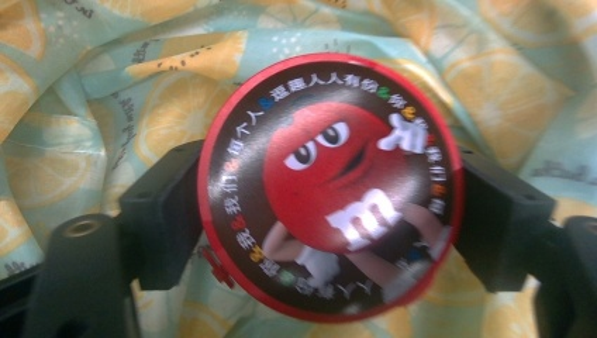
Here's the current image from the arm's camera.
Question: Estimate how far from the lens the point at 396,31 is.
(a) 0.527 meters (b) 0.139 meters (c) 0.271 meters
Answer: b

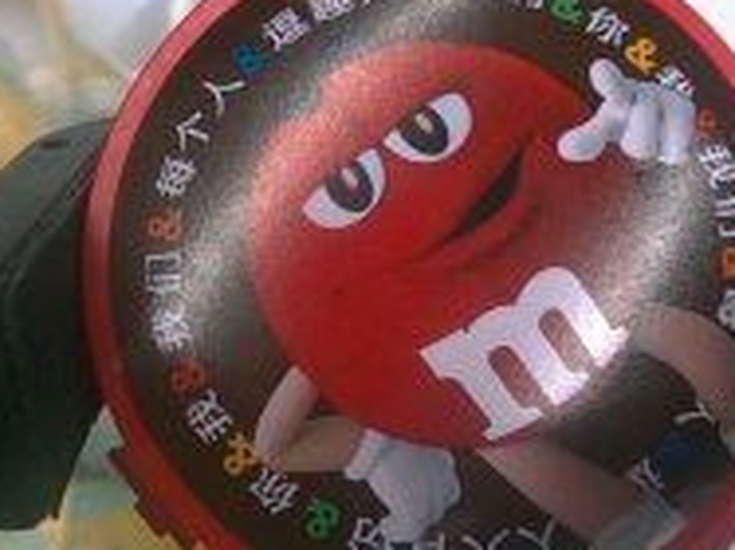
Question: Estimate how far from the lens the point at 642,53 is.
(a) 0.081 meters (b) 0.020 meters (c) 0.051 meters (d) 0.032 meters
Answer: a

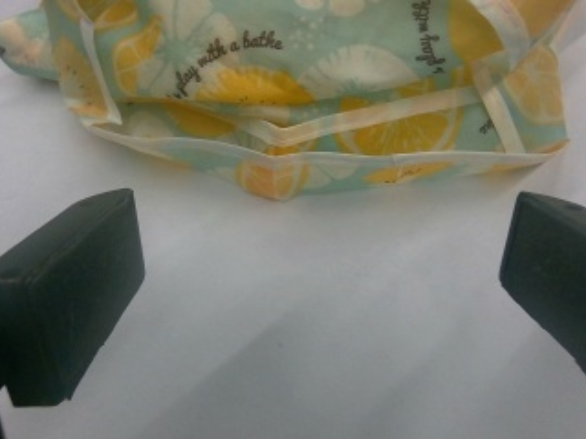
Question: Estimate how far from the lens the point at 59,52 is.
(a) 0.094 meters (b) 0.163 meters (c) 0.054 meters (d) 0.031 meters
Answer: b

